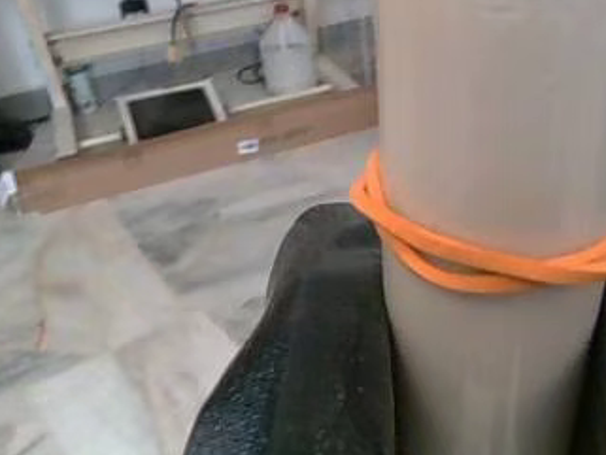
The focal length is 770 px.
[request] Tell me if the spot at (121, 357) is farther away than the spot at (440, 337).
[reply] Yes
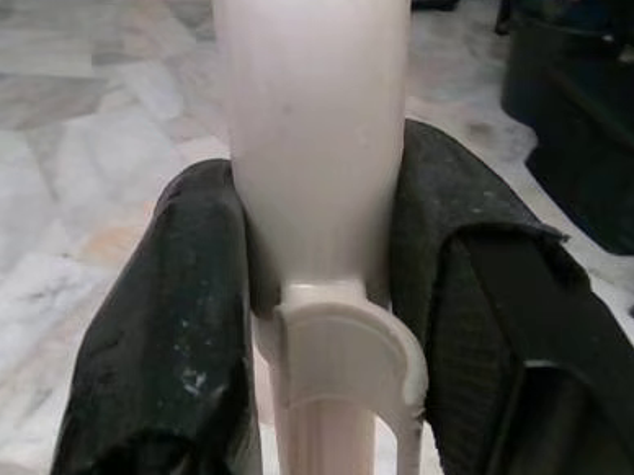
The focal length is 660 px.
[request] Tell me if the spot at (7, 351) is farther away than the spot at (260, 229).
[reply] Yes
